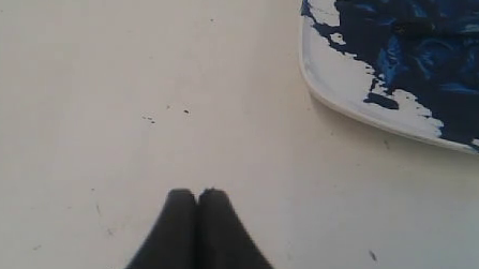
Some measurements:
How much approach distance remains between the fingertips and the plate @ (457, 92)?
Approximately 204 mm.
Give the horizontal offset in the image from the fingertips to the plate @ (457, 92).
About 161 mm right, I think.
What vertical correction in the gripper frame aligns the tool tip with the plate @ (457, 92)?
Move the gripper 46 mm down.
